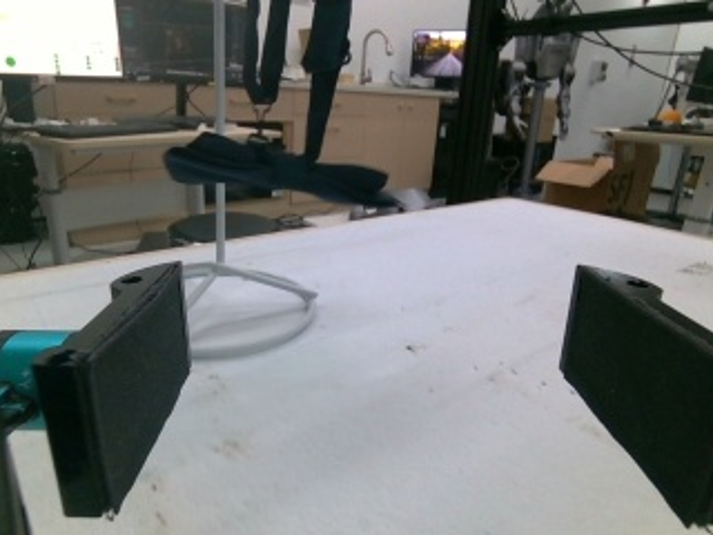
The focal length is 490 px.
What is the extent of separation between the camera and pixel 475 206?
70.7 centimetres

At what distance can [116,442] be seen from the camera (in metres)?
0.066

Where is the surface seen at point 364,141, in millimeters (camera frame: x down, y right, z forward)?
(-908, 52, 3500)

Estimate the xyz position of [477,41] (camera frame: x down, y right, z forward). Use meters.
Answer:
(-0.724, 0.387, 1.567)

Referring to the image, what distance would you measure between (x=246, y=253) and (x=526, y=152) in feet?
11.796

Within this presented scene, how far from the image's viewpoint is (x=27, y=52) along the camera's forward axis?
1363 mm

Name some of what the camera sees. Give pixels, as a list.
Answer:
- wire stand (219, 237)

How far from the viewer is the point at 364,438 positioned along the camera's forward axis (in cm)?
21.3

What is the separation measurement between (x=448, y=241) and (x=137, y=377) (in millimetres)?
470

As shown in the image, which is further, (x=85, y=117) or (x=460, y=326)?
(x=85, y=117)

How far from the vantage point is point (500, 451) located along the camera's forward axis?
0.213 metres

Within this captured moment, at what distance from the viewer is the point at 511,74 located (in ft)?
11.793

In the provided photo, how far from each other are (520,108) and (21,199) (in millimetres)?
3340

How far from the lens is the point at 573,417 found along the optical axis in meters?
0.239

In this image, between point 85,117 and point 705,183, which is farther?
point 85,117

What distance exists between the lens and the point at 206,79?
1.854 m

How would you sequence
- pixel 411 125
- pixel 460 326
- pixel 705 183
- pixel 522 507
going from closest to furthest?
pixel 522 507
pixel 460 326
pixel 705 183
pixel 411 125

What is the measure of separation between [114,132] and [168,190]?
560mm
